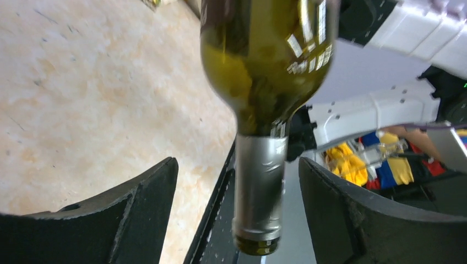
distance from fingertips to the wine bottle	0.08 m
